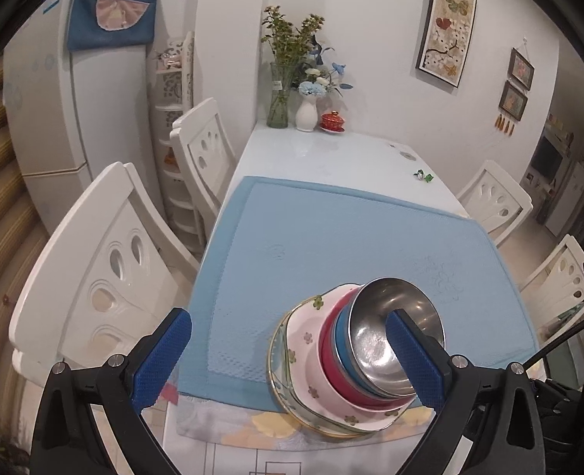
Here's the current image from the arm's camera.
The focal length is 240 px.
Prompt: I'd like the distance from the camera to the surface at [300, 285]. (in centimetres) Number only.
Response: 35

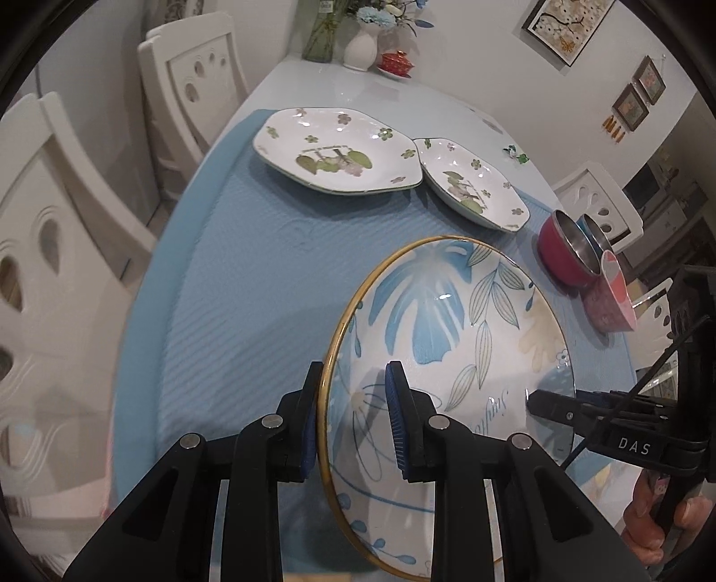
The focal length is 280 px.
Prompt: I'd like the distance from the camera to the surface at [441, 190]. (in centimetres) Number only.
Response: 27

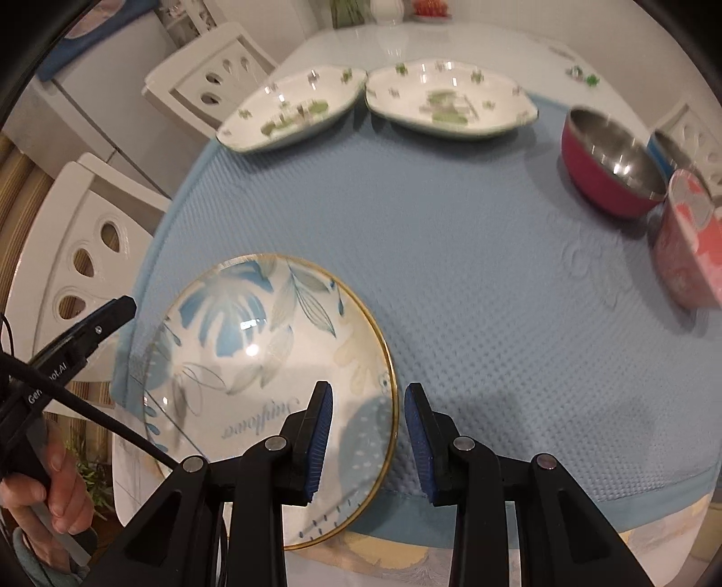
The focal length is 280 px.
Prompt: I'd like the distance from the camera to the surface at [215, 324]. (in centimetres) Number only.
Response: 18

